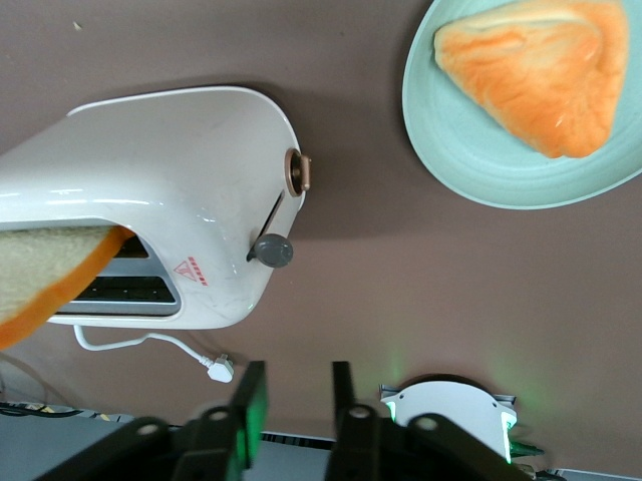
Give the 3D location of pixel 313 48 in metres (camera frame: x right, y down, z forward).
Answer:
(-0.009, -0.148, 0.294)

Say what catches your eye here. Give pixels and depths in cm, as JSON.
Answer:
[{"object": "button", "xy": [272, 252], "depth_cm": 23.6}]

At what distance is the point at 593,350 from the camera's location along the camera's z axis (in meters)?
0.449

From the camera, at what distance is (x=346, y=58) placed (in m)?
0.295

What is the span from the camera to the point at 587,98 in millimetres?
253

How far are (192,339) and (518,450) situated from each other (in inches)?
21.33

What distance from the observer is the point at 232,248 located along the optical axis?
0.227m

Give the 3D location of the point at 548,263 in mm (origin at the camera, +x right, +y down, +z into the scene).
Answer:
(221, 22, 382)

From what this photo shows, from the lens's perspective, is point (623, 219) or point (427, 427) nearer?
point (427, 427)

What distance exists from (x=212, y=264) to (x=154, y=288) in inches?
3.02

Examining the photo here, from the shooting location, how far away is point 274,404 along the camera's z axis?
67.2 centimetres

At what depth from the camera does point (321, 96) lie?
317mm

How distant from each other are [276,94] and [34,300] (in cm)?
22.5

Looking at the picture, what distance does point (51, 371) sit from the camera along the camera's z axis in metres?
0.754

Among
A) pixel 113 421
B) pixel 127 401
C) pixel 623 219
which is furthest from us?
pixel 113 421

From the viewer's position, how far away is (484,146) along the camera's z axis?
31.5 cm

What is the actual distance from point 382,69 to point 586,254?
0.860 feet

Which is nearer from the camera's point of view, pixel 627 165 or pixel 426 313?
pixel 627 165
